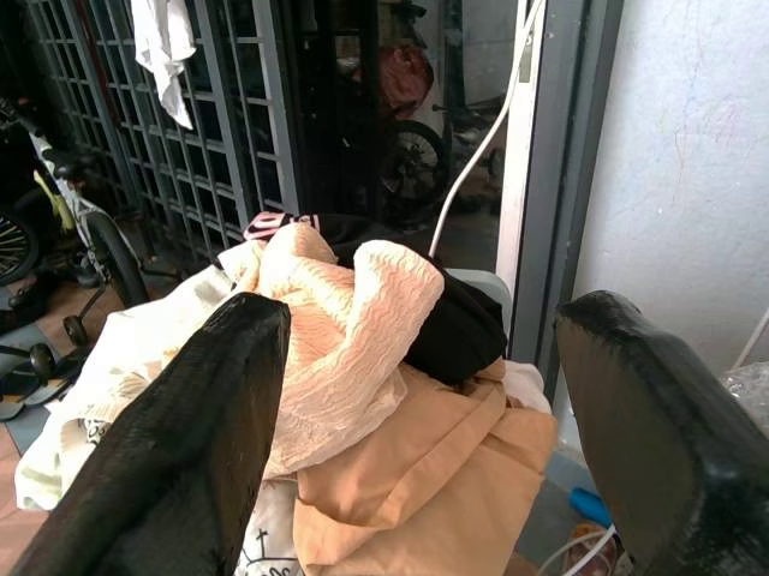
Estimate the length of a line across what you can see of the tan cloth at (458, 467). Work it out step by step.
Real size ≈ 14.9 cm
Endpoints: (304, 469), (543, 467)
Apparent size = √((543 - 304)² + (469 - 467)²) = 239 px
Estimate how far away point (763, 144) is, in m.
0.576
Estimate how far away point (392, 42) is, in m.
1.046
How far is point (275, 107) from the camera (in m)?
1.092
